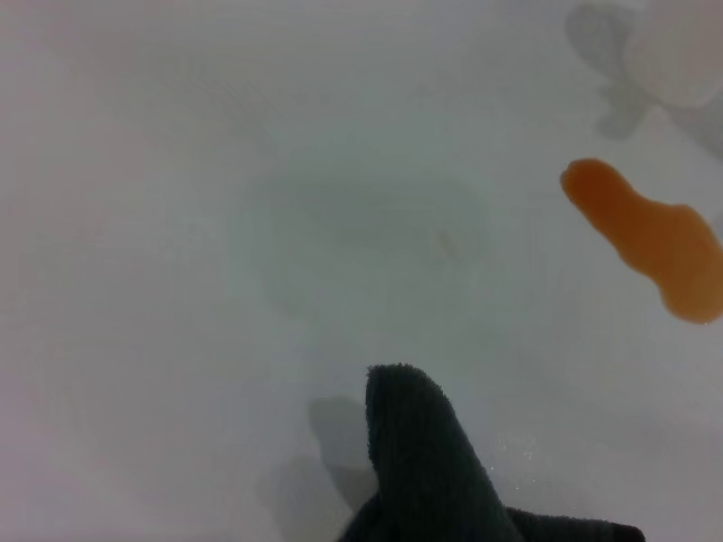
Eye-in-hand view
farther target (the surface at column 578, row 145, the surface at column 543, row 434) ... the surface at column 578, row 145
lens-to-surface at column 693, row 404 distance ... 0.258 meters
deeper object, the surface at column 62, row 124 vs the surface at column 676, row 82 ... the surface at column 676, row 82
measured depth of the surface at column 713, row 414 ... 0.258 meters
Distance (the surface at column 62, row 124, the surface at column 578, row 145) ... 0.225 meters
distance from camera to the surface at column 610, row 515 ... 0.226 meters
